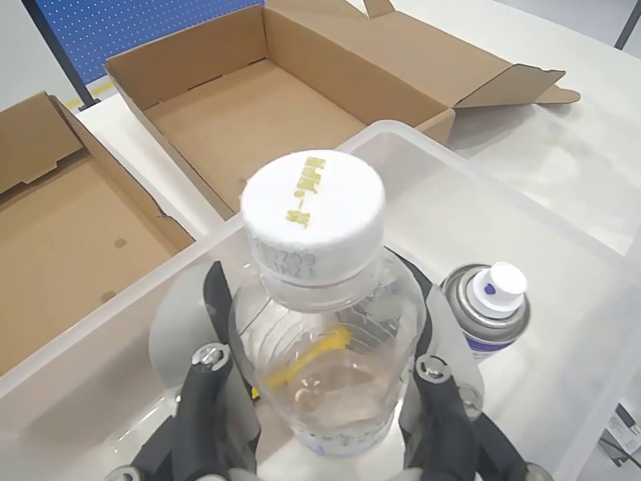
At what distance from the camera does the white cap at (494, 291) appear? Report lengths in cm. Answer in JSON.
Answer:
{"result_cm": 13.2}
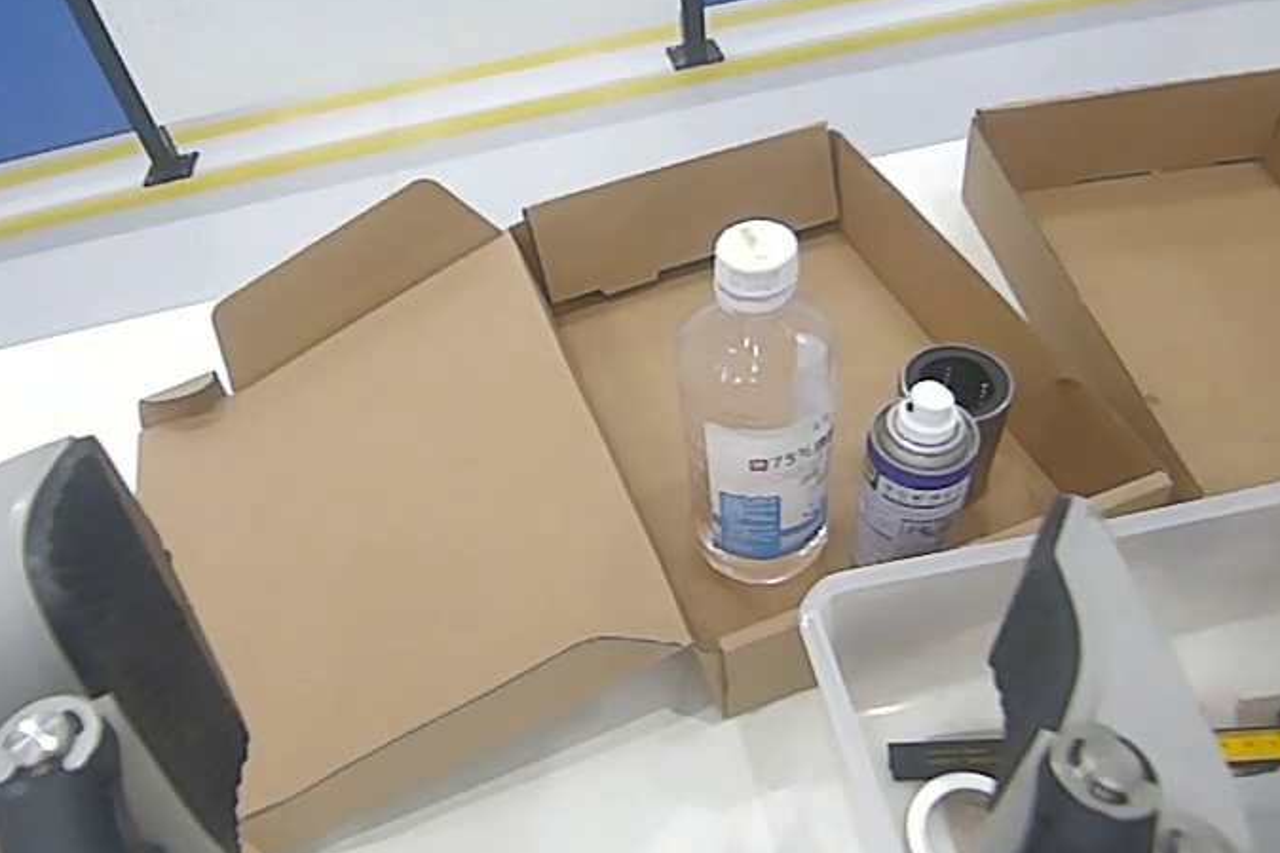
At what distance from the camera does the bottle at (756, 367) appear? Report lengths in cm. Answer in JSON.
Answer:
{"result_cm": 35.1}
